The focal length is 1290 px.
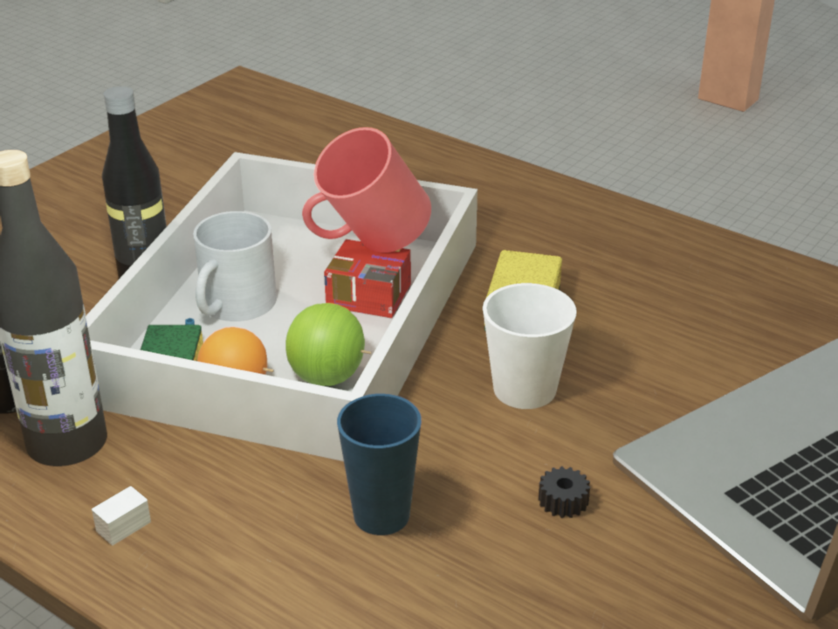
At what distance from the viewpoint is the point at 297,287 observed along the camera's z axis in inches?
56.31

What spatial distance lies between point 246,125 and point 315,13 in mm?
2335

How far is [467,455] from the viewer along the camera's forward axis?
3.957ft

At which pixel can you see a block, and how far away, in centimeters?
[121,515], 110.5 centimeters

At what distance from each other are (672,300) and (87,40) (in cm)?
283.7

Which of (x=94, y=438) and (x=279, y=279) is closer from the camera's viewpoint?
(x=94, y=438)

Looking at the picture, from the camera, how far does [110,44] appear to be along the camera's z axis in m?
3.806

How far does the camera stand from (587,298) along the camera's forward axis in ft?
4.651

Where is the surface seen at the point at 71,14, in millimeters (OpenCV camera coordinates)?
(-1077, -929, 3992)

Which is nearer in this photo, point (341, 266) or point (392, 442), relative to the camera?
point (392, 442)

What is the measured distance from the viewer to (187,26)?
3.912 m

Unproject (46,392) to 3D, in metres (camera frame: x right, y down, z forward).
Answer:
(-0.331, 0.069, 1.145)

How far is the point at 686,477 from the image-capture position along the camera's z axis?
1.163 metres

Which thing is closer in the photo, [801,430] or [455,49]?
[801,430]

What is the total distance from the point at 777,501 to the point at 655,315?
0.309m

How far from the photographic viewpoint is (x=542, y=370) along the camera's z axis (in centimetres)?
122.8

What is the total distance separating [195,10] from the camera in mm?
4019

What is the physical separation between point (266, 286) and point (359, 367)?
14.5 cm
